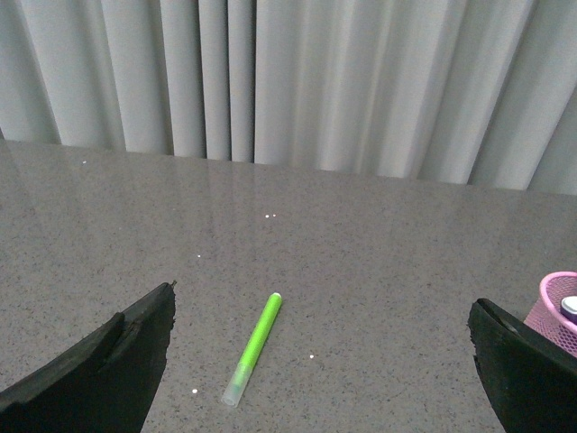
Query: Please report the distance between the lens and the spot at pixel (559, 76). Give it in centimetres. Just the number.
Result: 58.6
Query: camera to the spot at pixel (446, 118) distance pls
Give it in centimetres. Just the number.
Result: 66.9
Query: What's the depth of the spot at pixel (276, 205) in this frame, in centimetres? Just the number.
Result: 60.2
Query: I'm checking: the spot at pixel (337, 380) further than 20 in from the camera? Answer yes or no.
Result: No.
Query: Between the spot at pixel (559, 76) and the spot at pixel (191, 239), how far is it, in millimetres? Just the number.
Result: 645
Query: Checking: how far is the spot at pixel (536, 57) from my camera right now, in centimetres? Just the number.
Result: 59.5
